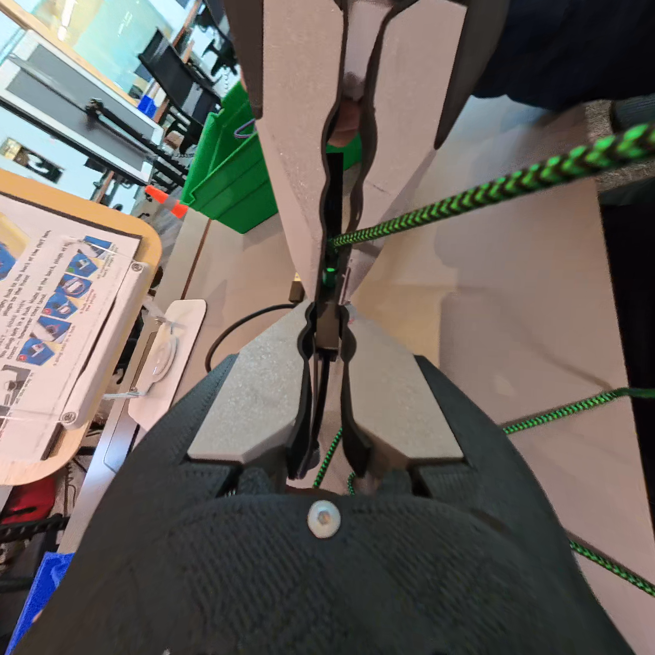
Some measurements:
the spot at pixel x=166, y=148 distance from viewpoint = 4.1m
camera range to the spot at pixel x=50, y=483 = 2.8m
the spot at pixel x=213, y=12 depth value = 2.7m
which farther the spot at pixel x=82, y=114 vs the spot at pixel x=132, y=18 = the spot at pixel x=132, y=18
